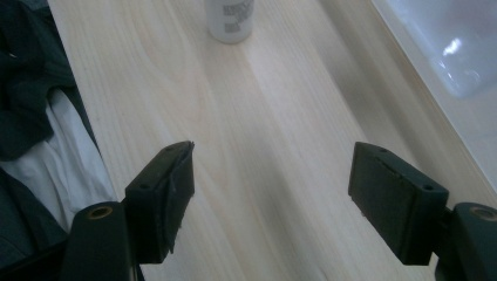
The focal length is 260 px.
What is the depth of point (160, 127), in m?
0.163
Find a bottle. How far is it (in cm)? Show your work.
Position in the image: (230, 20)
Endpoints: (208, 22), (251, 22)
Apparent span = 251 - 208 = 43 px
True span ≈ 2.9 cm
Depth = focal length · true span / apparent span = 260 · 2.9 / 43 = 17.5 cm
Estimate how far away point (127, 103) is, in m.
0.166
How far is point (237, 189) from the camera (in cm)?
15.7
